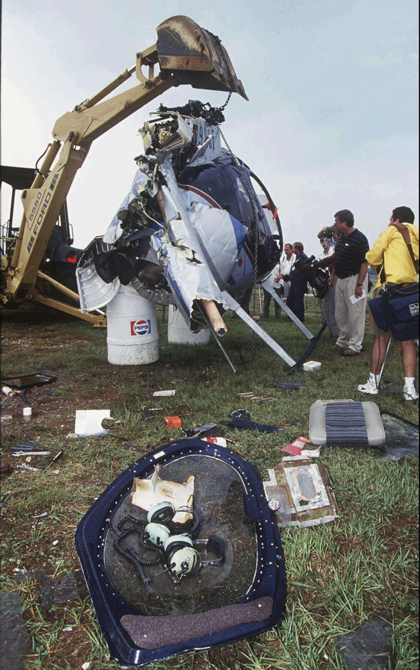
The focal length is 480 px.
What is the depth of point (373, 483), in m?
3.228
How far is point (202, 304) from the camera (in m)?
3.622
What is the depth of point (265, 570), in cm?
285.0
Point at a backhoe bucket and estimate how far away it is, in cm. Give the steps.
Location: (195, 56)
Opposite edges: (158, 25), (247, 99)
Apparent size = sqrt((247 - 158)**2 + (99 - 25)**2) = 116 px
Real size ~ 75.8 cm
Distance from the camera = focal length * real size / apparent size = 480 * 75.8 / 116 = 313.7 cm
